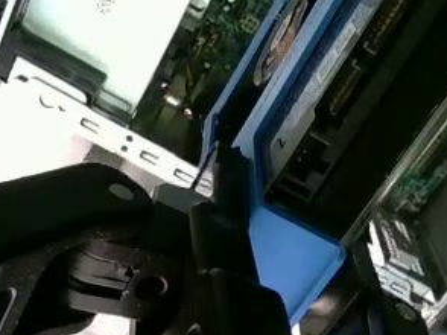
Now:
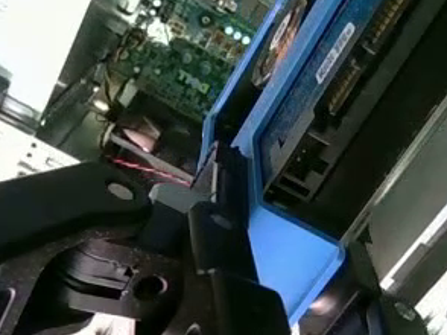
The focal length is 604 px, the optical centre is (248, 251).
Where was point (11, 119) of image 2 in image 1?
[106, 112]
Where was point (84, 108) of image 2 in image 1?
[160, 103]
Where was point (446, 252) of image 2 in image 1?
out of view
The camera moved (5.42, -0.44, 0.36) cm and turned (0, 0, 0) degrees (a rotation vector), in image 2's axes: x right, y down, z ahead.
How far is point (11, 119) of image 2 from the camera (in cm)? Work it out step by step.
In image 1: (106, 112)
Lens distortion: small
Corrected for the turn = (106, 112) rotated by (0, 0, 0) degrees = (106, 112)
Parallax in x = 106 - 11 = 95 px
Pixels from centre = 106 - 248 = -142 px
Depth = (focal length × move right - pixels from centre × move ahead) / parallax = (604 × 5.42 - (-142) × 0.36) / 95 = (3273.68 - (-51.12)) / 95 = 3324.8 / 95 = 35.0 cm
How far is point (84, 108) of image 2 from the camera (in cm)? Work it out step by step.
In image 1: (160, 103)
Lens distortion: small
Corrected for the turn = (160, 103) rotated by (0, 0, 0) degrees = (160, 103)
Parallax in x = 160 - 84 = 76 px
Pixels from centre = 160 - 248 = -88 px
Depth = (focal length × move right - pixels from centre × move ahead) / parallax = (604 × 5.42 - (-88) × 0.36) / 76 = (3273.68 - (-31.68)) / 76 = 3305.36 / 76 = 43.5 cm
